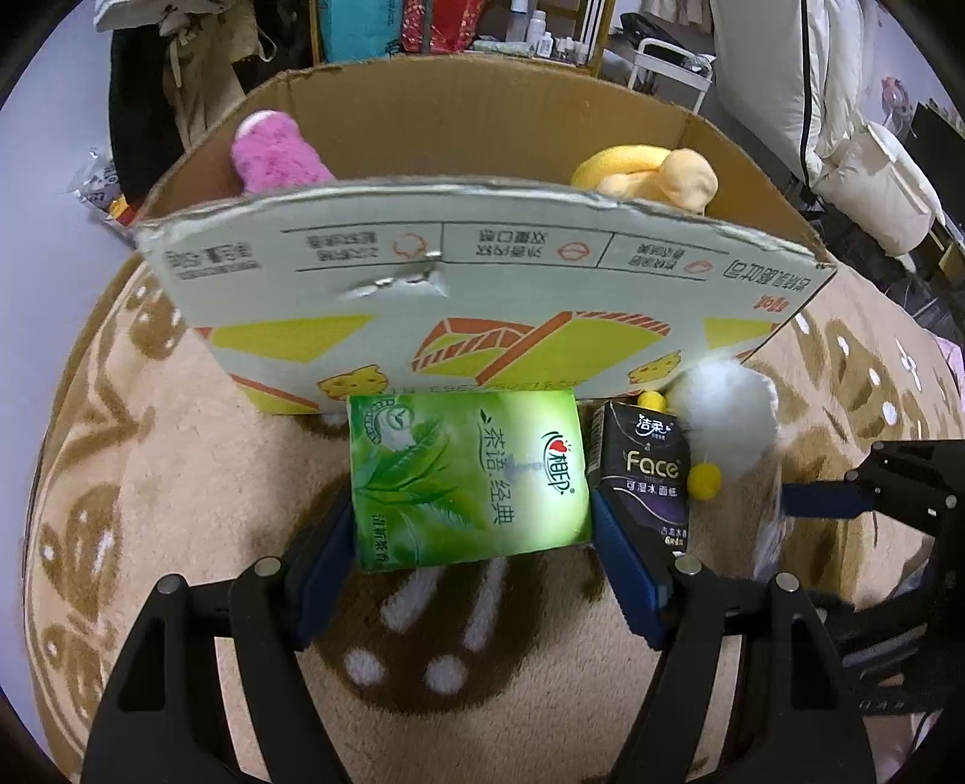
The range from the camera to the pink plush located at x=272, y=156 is 9.7 cm.
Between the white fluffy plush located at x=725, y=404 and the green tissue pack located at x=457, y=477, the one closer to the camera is the green tissue pack.
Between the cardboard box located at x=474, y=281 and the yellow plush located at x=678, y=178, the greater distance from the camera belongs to the yellow plush.
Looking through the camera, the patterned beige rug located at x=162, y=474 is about 13.7 cm away.
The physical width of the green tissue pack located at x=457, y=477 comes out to 4.9 cm.
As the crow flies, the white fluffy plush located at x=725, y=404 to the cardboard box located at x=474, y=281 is 12.5 cm.
